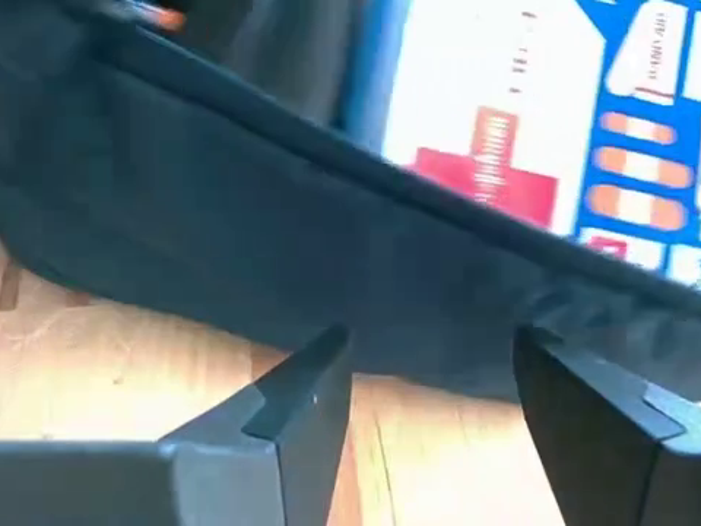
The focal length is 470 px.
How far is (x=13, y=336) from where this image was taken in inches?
5.75

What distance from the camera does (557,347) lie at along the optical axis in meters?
0.09

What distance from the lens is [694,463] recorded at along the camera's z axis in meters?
0.05

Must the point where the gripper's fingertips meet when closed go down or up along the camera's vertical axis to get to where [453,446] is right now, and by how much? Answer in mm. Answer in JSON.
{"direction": "down", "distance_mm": 43}

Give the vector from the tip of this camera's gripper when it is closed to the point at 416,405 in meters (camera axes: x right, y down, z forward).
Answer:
(0.003, 0.030, 0.054)

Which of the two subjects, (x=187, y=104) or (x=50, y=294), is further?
(x=50, y=294)

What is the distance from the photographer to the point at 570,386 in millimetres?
76

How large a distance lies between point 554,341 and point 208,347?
4.30 inches

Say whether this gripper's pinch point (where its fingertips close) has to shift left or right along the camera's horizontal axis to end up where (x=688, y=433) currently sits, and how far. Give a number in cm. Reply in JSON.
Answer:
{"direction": "right", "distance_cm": 2.2}

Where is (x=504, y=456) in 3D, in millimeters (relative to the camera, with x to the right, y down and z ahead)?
(53, 67, 159)

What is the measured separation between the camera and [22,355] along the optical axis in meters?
0.14

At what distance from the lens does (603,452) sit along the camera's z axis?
66 millimetres

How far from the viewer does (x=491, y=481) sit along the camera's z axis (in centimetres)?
15.4

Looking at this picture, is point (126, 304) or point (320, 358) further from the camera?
point (126, 304)

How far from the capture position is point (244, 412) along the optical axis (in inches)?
2.62

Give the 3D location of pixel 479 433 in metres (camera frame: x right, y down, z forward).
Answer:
(0.045, 0.059, 0.161)

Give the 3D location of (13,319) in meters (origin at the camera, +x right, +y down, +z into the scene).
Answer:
(-0.099, 0.017, 0.148)

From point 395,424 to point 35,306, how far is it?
0.12 m

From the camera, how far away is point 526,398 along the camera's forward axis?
0.10 metres

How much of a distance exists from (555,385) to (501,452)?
9.1cm

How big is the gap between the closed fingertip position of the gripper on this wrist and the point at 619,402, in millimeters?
47

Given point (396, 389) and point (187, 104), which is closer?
point (187, 104)

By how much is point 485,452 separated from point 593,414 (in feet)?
0.33

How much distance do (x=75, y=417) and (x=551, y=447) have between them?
0.13m
